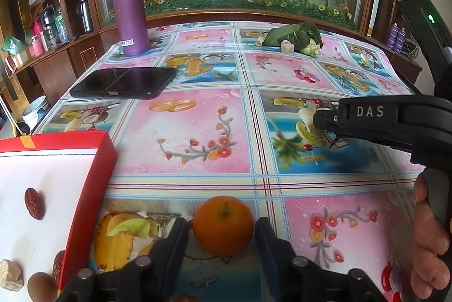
Is the small orange at <222, 225> too wide to grasp if the fingers open to 2 centimeters?
(A) No (B) Yes
B
Relative to the black phone, is the small orange at <222, 225> closer to or farther from the camera?
(A) closer (B) farther
A
Is the black phone positioned on the right or on the left of the small orange at <222, 225>, as seen in the image?
(A) left (B) right
A
On screen, must the small orange at <222, 225> move down or up to reach the black phone?
(A) down (B) up
B
